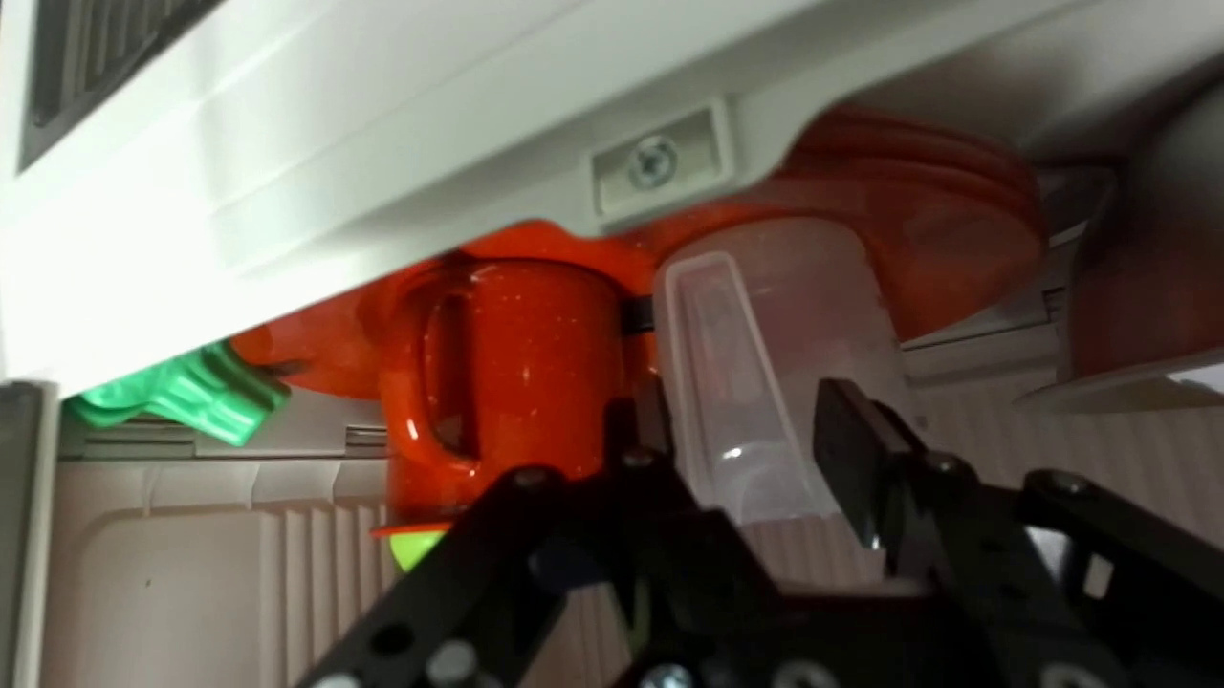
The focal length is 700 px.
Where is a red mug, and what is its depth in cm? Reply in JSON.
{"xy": [537, 345], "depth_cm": 20.7}
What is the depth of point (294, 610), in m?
0.276
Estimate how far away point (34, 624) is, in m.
0.176
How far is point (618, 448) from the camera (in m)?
0.135
